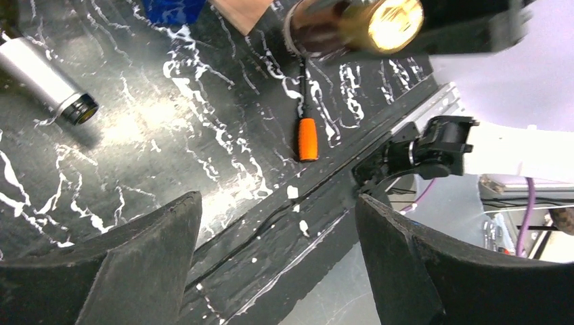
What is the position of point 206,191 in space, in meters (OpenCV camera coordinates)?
(-0.096, 0.033, 0.371)

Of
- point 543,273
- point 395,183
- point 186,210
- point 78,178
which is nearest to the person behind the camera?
point 543,273

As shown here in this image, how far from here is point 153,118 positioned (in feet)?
1.14

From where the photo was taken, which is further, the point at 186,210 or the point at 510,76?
the point at 510,76

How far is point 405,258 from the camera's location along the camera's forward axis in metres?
0.09

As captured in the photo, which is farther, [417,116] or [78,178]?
[417,116]

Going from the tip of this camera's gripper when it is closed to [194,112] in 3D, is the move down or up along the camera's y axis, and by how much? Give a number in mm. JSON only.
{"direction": "up", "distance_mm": 85}

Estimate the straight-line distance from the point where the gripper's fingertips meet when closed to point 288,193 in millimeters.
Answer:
287

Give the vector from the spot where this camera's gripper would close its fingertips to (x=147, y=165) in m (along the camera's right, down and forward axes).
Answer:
(-0.153, -0.017, 0.189)

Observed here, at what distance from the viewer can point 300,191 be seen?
447 millimetres

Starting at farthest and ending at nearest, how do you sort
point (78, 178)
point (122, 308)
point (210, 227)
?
1. point (210, 227)
2. point (78, 178)
3. point (122, 308)

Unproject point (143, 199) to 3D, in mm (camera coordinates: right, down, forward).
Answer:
(-158, 39, 333)

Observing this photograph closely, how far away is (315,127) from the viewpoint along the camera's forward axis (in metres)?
0.47

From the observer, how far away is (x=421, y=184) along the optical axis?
590 millimetres

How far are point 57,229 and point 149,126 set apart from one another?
0.461 ft

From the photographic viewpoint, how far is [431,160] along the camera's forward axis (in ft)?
1.42

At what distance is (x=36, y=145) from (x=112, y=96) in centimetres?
8.7

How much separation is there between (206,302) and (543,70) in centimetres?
70.6

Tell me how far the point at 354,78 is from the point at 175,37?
307 mm

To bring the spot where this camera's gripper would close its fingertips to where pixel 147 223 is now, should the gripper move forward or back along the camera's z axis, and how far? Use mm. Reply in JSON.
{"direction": "back", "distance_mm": 48}

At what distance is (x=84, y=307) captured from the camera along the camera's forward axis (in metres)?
0.06

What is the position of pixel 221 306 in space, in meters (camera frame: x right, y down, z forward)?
(-0.077, 0.178, 0.368)

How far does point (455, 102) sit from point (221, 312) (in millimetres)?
664

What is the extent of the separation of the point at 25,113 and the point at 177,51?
0.568 ft

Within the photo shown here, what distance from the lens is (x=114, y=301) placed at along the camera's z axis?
0.07 m

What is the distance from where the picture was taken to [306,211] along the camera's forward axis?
17.69 inches

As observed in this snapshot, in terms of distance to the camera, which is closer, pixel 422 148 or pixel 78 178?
pixel 78 178
